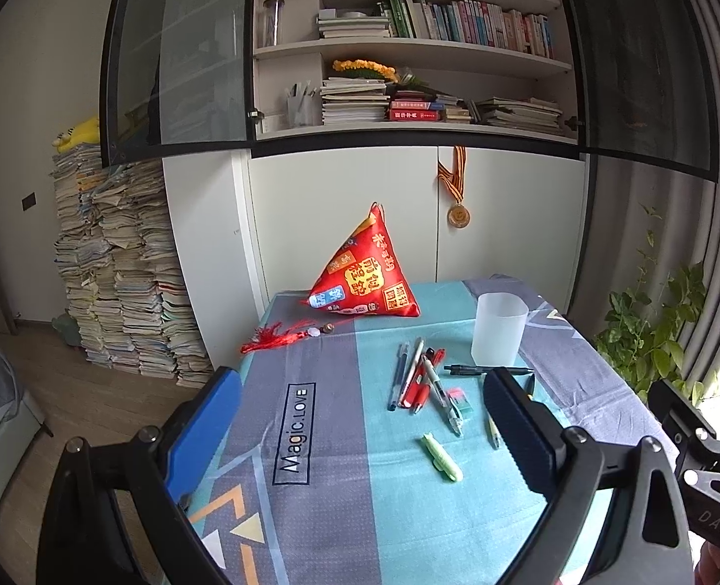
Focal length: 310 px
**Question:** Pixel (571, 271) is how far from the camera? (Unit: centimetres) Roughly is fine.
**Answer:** Roughly 89 cm.

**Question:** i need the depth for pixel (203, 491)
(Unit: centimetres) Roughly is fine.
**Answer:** 24 cm.

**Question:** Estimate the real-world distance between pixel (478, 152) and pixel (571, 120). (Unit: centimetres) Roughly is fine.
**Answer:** I'd say 41 cm.

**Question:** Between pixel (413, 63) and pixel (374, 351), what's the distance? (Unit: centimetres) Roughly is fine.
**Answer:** Estimated: 94 cm.

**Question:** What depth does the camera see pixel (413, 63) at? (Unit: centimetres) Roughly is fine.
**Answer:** It's roughly 81 cm from the lens.

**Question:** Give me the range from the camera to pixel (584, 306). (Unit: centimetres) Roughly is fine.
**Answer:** It's 91 cm away.

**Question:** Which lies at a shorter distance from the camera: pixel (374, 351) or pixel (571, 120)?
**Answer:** That's pixel (374, 351).

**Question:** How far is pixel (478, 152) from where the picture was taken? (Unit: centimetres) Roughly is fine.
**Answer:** Roughly 73 cm from the viewpoint.

